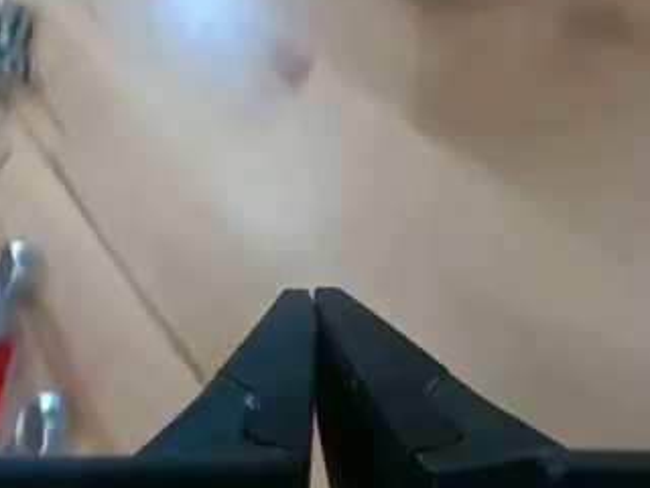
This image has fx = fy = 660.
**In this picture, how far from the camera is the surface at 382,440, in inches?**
about 2.6in

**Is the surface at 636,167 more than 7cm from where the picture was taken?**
yes

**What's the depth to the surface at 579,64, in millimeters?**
about 142mm

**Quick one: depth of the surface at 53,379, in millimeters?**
about 214mm

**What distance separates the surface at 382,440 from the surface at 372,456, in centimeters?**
about 0.6cm

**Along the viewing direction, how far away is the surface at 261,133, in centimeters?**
about 18.9cm

